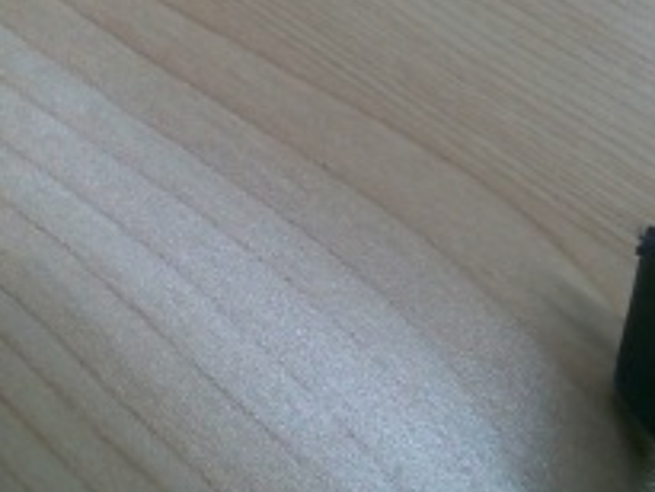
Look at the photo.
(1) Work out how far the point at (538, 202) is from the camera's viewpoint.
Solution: ~114 millimeters
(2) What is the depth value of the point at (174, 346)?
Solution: ~97 millimeters
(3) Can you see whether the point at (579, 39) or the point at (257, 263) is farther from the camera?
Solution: the point at (579, 39)
